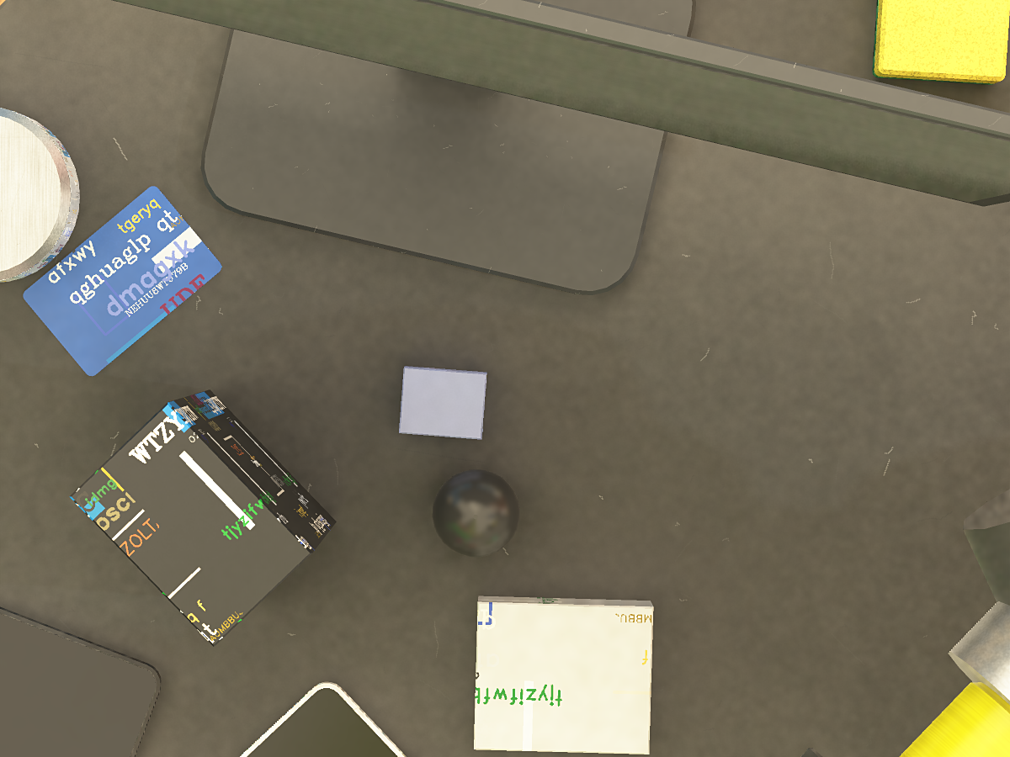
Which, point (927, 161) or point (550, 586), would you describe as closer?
point (927, 161)

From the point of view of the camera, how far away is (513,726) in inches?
49.23

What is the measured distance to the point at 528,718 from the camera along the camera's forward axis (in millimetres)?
1250

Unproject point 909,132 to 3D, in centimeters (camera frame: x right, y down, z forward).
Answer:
(14.4, -8.8, 91.8)

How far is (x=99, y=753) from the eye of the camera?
1270 millimetres

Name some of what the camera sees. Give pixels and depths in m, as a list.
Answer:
- card (122, 281): 1.270 m

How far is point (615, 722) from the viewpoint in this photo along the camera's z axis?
1250 mm

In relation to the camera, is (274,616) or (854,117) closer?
(854,117)

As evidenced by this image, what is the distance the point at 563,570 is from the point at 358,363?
0.144 meters

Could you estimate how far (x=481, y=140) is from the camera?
1.259 meters

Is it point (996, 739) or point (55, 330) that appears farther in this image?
point (55, 330)

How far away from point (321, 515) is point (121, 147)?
0.208 meters

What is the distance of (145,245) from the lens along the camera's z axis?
126.9 cm

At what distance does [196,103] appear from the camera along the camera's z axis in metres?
1.268

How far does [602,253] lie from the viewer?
1.260m

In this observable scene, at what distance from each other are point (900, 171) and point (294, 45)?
32.8cm

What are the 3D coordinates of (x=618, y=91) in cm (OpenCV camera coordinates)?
(4.5, -11.5, 102.5)

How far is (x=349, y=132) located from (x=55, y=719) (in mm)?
324
